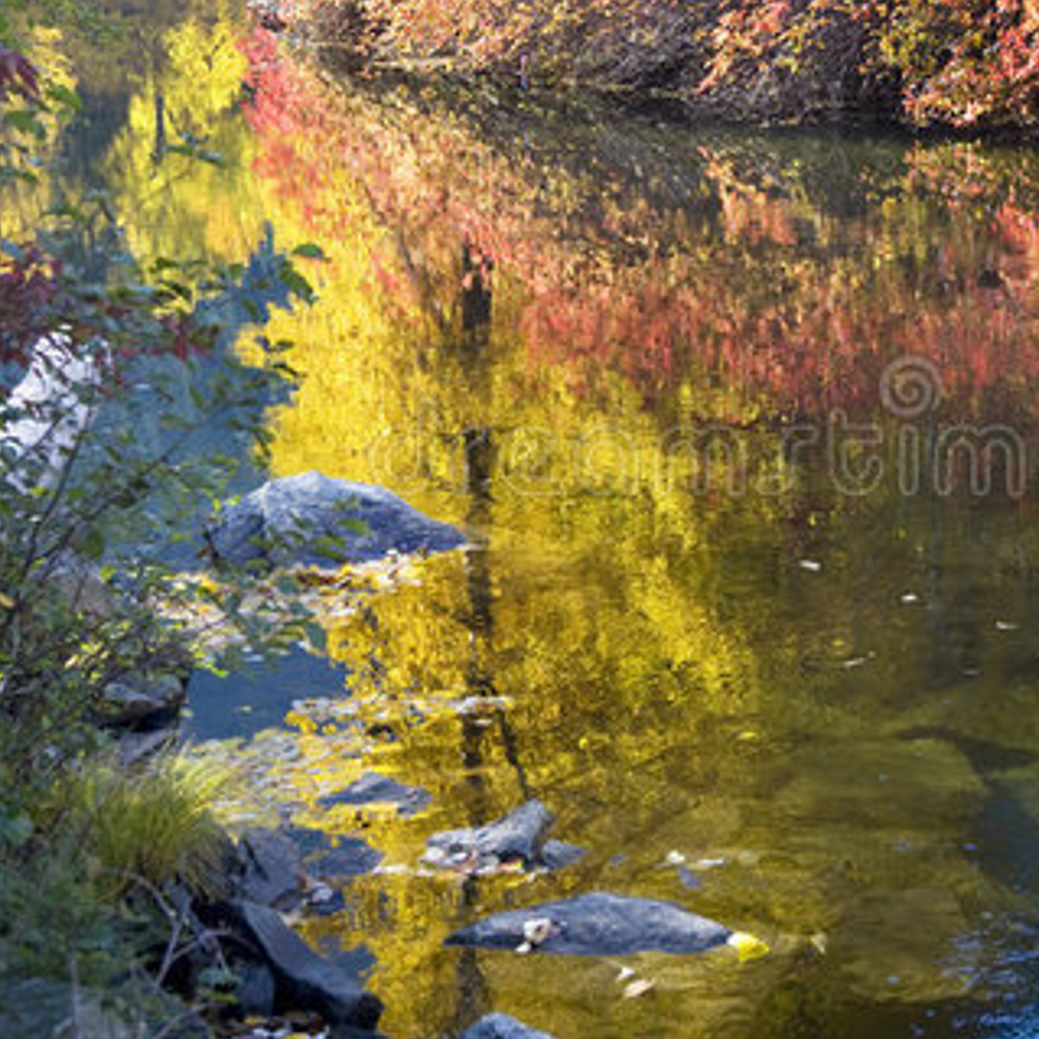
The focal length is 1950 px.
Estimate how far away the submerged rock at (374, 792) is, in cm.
535.2
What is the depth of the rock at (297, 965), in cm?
425.2
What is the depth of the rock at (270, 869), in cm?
480.9
